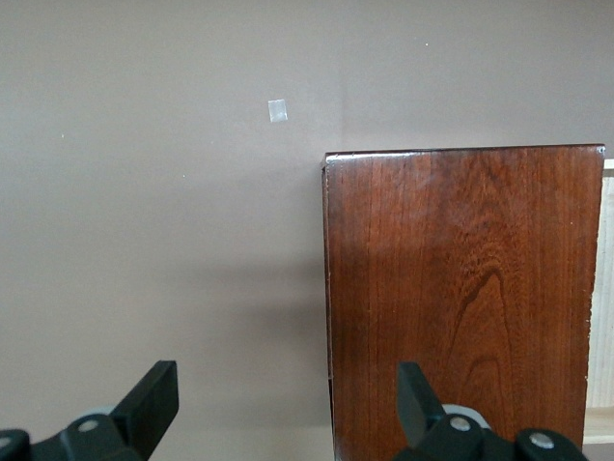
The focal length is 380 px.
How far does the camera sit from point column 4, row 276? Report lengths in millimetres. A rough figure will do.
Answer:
~573 millimeters
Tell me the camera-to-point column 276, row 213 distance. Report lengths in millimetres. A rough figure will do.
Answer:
~556 millimeters
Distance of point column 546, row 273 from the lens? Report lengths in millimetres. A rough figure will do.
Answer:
~352 millimeters
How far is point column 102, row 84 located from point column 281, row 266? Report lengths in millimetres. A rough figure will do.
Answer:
~365 millimeters
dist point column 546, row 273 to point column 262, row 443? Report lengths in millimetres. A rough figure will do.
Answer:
~502 millimeters
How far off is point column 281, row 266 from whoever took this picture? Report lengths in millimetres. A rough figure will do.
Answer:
~567 millimeters
